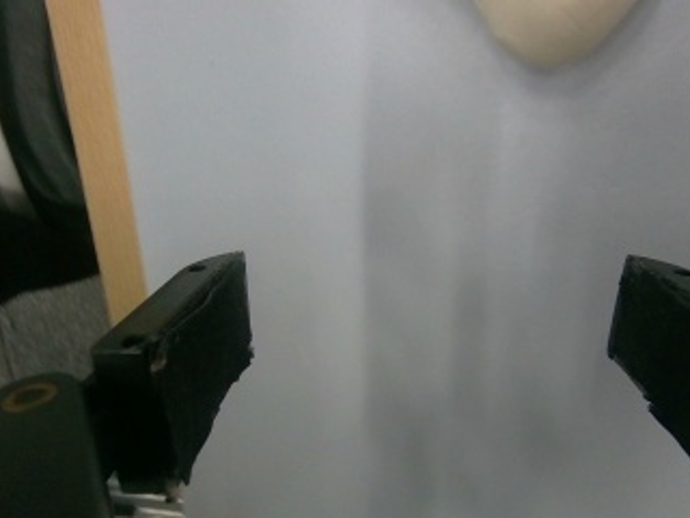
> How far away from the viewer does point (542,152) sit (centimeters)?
around 14.3cm
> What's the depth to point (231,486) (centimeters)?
around 20.3cm
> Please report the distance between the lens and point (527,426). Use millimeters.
around 172mm
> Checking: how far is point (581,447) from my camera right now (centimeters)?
around 17.1cm
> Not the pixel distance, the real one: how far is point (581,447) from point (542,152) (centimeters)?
around 11.2cm
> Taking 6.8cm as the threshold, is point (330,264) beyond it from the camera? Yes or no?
yes
